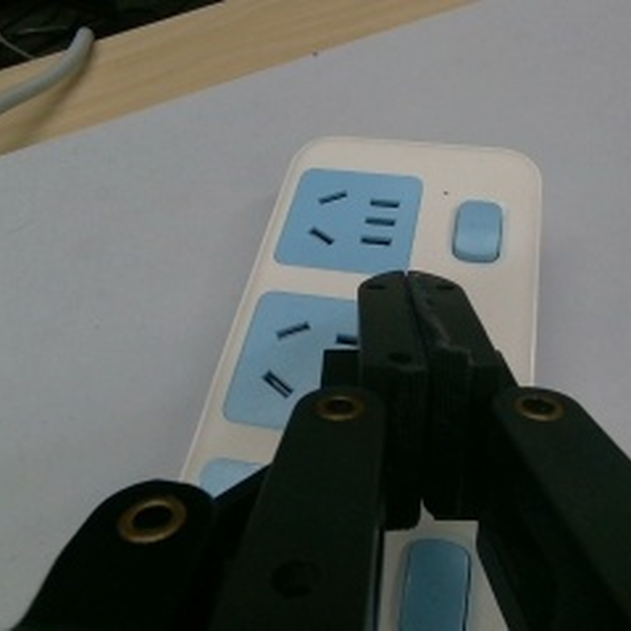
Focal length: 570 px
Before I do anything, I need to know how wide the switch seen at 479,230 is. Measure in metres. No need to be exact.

It measures about 0.01 metres.

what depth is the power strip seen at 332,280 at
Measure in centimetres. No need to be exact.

It's roughly 14 centimetres from the lens.

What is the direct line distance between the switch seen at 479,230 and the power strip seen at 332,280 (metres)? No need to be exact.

I'd say 0.04 metres.

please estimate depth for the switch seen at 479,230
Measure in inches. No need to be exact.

The switch seen at 479,230 sits about 6 inches away.

